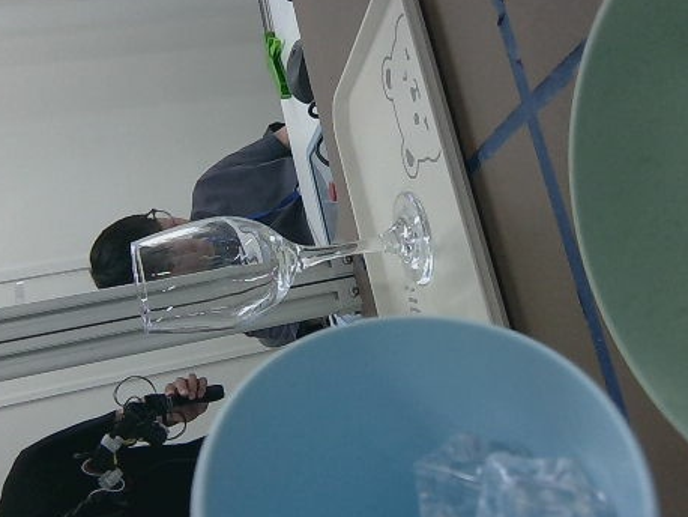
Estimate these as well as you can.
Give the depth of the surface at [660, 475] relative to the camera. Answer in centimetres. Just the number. 29
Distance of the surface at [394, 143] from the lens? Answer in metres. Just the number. 0.52
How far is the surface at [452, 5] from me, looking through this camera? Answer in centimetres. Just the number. 39
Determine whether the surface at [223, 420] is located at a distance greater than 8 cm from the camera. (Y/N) Y.
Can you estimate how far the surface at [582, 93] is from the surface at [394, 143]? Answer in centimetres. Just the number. 33
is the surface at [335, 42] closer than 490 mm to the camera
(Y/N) N.
